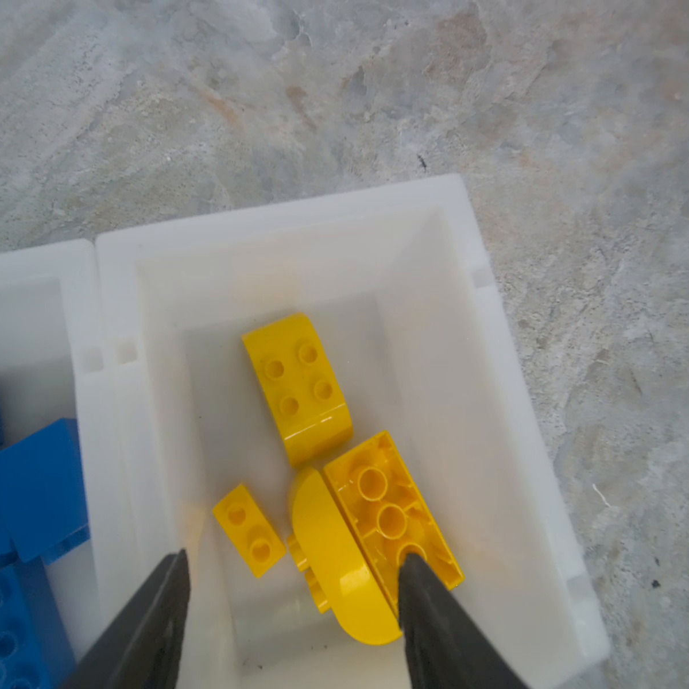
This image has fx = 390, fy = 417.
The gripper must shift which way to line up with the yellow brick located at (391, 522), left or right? Right.
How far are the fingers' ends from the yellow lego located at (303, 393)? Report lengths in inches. About 3.2 in.
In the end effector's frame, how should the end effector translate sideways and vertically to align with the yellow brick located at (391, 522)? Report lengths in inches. Right by 1.7 in and down by 1.7 in.
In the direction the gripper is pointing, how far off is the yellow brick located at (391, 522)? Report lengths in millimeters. About 53 mm.
